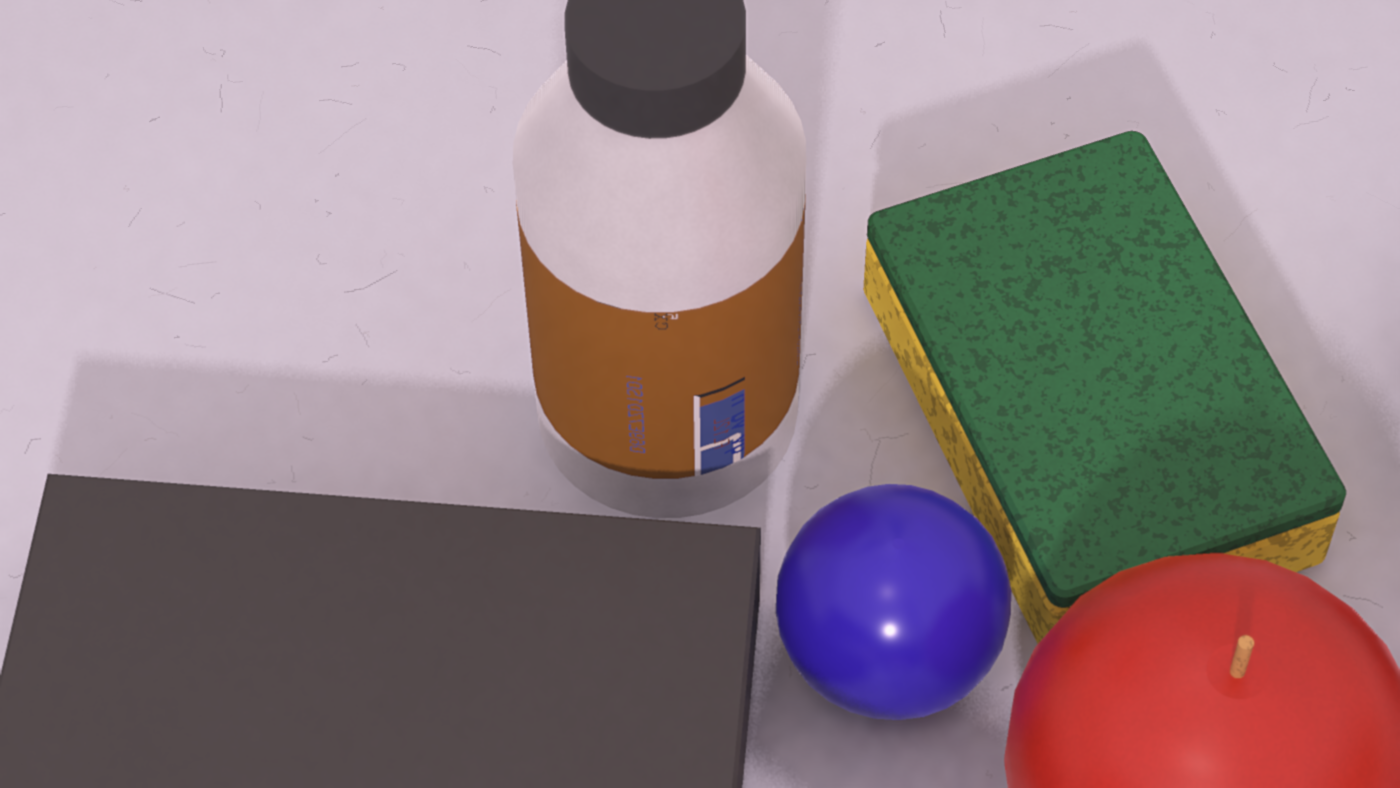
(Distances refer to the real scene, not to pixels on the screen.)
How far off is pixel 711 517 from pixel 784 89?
0.10 metres

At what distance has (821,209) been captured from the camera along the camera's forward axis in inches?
25.36

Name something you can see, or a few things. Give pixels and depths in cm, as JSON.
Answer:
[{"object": "sponge", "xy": [1095, 375], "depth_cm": 59.2}, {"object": "bottle", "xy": [662, 256], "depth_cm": 53.3}]

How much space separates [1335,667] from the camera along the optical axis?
51.8 cm

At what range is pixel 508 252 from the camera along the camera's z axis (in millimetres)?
639

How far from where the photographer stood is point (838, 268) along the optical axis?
2.088 feet

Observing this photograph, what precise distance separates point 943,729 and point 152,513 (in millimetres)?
150

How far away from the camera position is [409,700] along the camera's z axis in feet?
1.81

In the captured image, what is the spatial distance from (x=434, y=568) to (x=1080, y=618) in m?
0.12

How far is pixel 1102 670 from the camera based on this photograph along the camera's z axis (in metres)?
0.52

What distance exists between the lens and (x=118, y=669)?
556 mm

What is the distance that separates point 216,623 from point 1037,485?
0.15 meters

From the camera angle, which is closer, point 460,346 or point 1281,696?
point 1281,696

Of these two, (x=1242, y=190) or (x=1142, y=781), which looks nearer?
(x=1142, y=781)

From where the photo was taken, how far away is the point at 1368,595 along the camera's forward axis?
0.59m

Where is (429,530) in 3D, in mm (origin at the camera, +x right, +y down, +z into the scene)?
(-49, 25, 570)

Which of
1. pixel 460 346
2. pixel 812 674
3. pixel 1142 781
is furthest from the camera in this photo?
pixel 460 346

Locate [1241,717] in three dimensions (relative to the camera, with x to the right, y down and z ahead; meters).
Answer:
(0.088, 0.052, 0.510)
